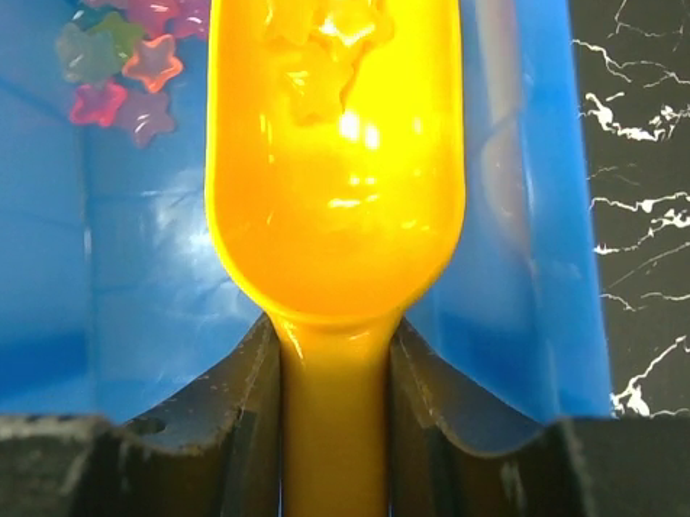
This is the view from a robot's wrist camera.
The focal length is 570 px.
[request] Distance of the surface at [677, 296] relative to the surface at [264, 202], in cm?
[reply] About 29.2 cm
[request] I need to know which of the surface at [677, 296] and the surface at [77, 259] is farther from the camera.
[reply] The surface at [677, 296]
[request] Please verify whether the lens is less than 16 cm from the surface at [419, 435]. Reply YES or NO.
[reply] YES
